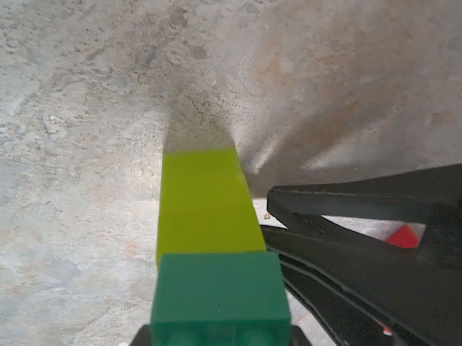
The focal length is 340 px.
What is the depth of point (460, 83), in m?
0.13
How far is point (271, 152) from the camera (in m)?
0.14
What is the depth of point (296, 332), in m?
0.08
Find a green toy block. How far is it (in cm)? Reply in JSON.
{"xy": [219, 316], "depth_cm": 6.8}
